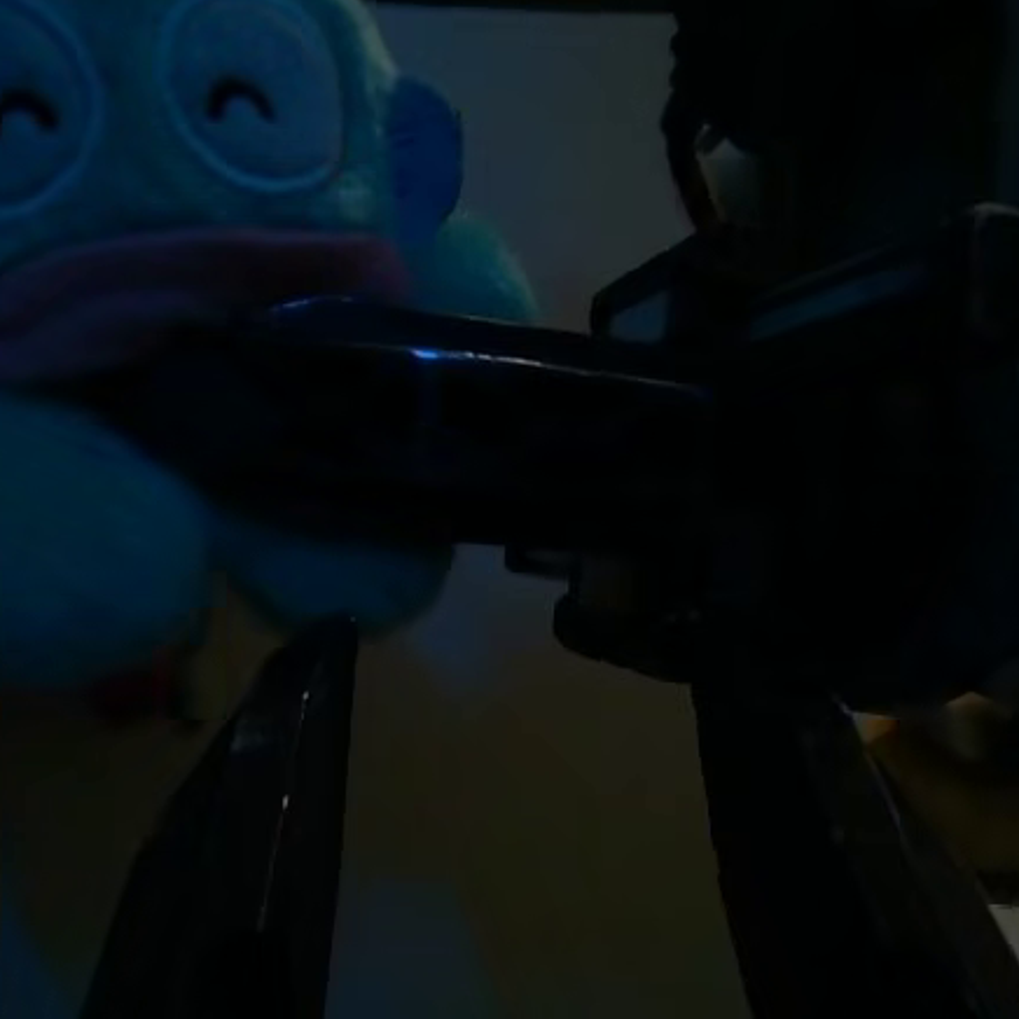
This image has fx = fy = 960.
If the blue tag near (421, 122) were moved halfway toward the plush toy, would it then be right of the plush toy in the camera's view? yes
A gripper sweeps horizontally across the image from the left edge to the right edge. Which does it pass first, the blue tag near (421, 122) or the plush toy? the plush toy
